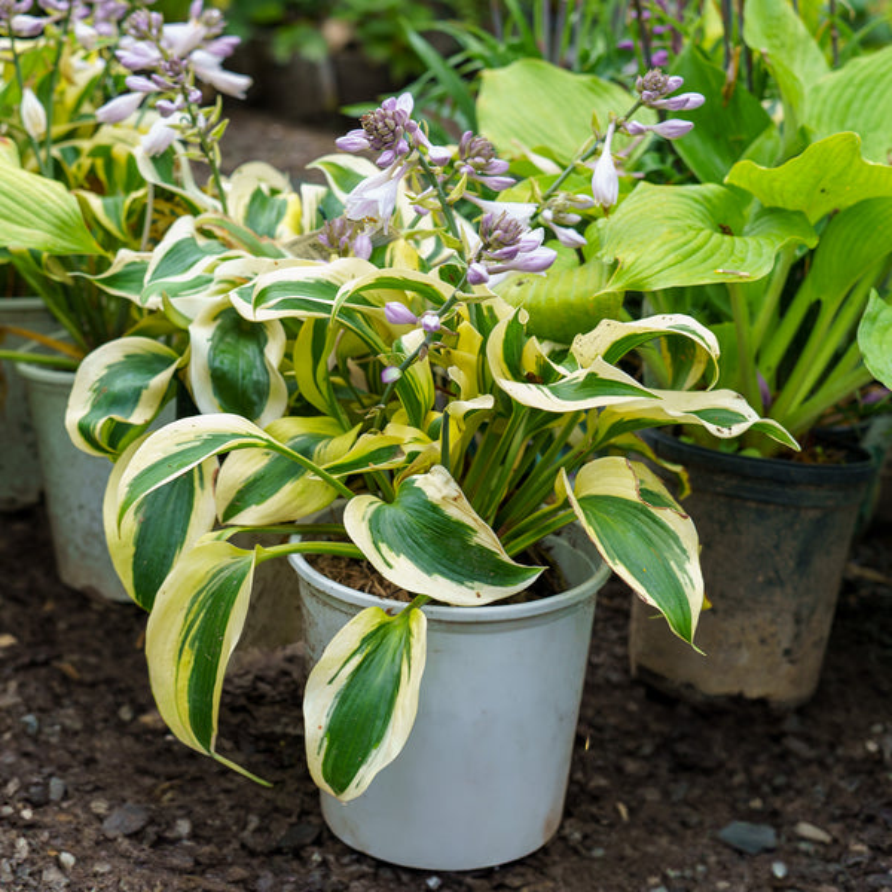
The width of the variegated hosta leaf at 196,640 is 55 mm.
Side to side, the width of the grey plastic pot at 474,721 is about 182 mm.
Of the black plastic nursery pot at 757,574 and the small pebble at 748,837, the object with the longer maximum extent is the black plastic nursery pot.
